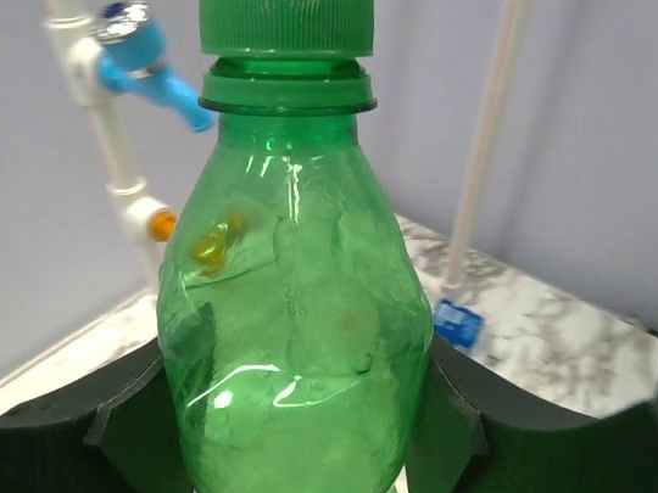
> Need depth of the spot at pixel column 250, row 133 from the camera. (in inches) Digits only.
3.1
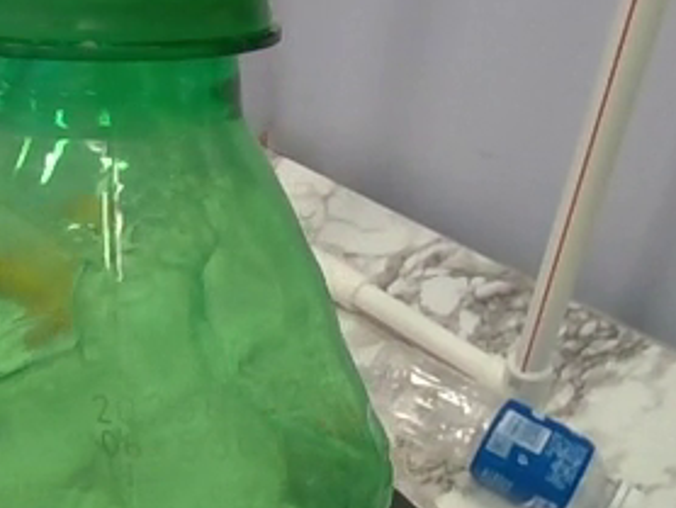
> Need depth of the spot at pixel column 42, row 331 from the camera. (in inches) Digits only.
3.1
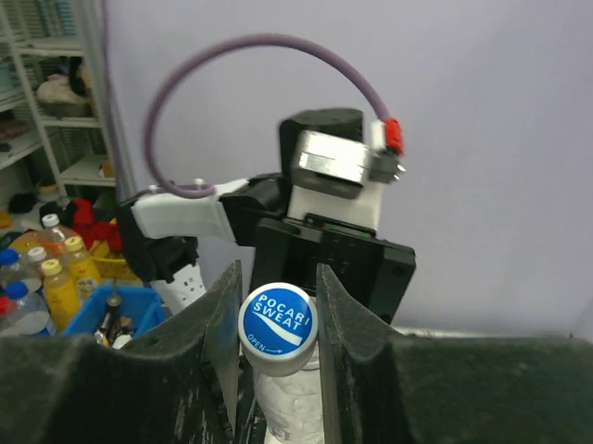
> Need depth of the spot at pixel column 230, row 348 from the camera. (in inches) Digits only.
3.6
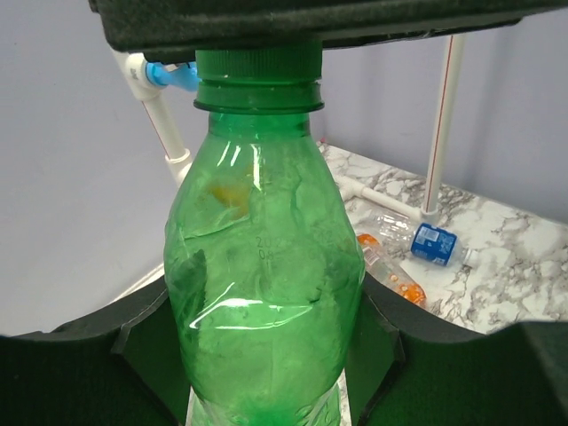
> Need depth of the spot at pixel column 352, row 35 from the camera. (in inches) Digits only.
2.5
